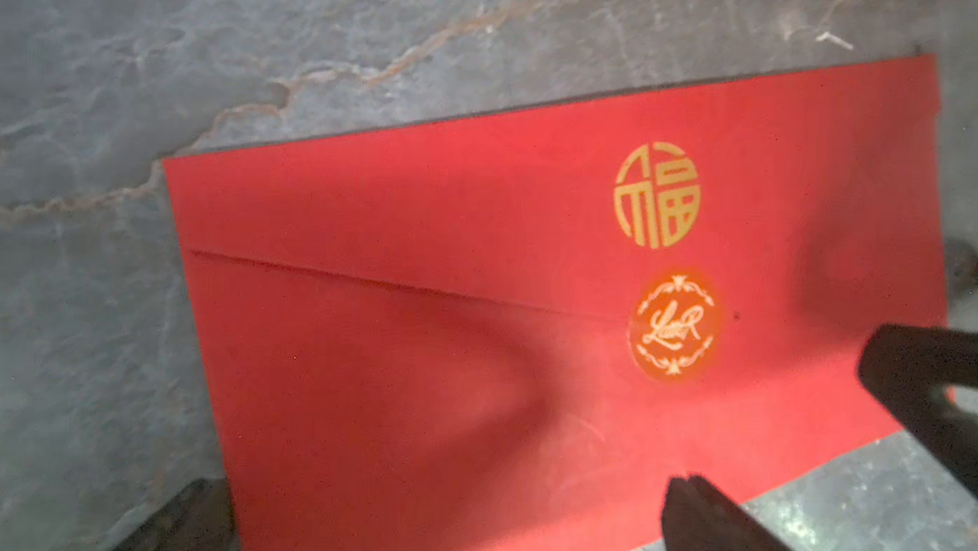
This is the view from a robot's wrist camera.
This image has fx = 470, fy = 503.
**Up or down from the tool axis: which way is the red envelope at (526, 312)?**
up

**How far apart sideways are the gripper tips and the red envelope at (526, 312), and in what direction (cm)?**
1.9 cm right

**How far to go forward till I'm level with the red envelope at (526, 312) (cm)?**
2.9 cm

